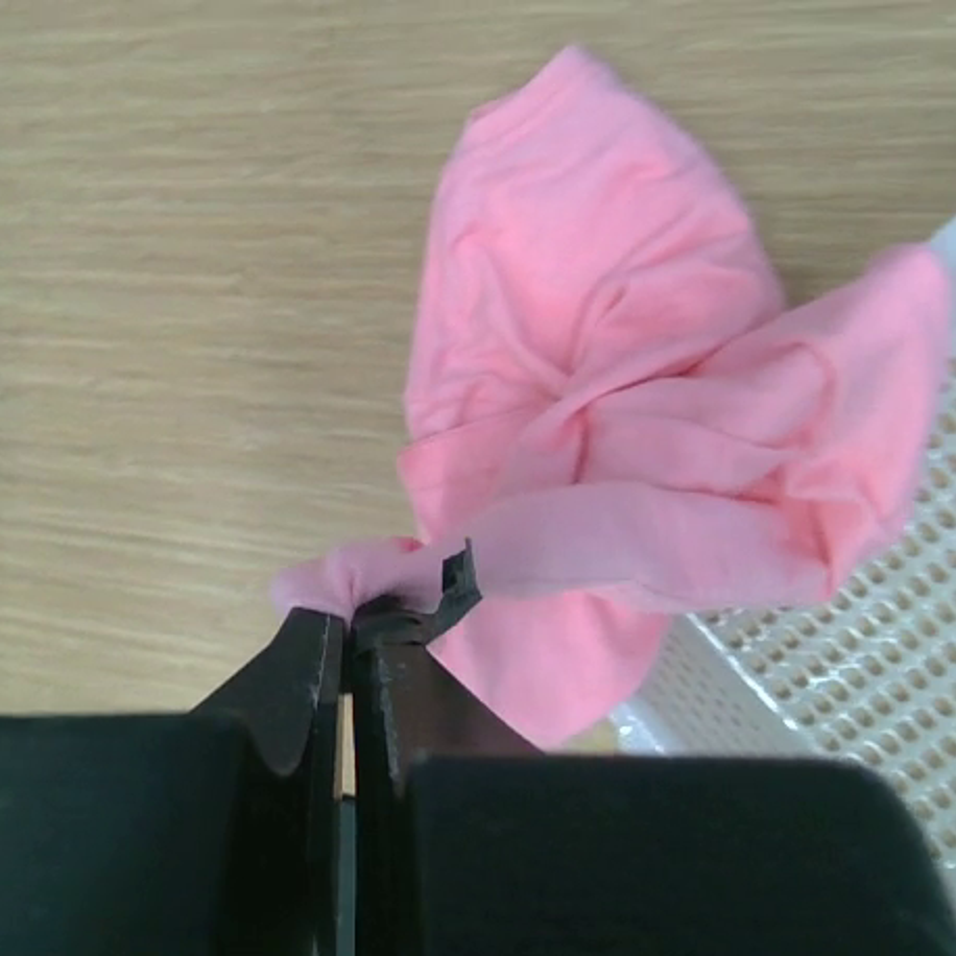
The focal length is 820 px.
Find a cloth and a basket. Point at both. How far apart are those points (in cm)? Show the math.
Cloth: pixel (648, 443), depth ≈ 30.5 cm
Basket: pixel (902, 677), depth ≈ 36.9 cm
Offset in the image plane ≈ 17.3 cm
Depth offset = 36.9 − 30.5 = 6.4 cm
Distance = √(offset in the image plane² + depth offset²) = √(17.3² + 6.4²) = 18.4 cm
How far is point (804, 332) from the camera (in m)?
0.285
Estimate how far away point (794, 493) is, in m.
0.307
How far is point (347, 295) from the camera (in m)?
0.441
